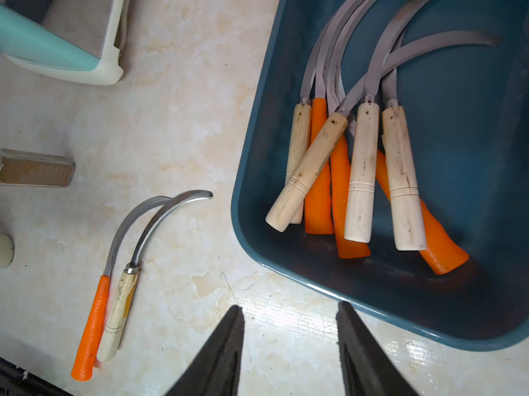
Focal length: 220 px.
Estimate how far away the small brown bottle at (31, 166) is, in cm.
31.7
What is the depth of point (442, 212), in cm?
22.6
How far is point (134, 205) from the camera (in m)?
0.349
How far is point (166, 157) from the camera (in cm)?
33.4
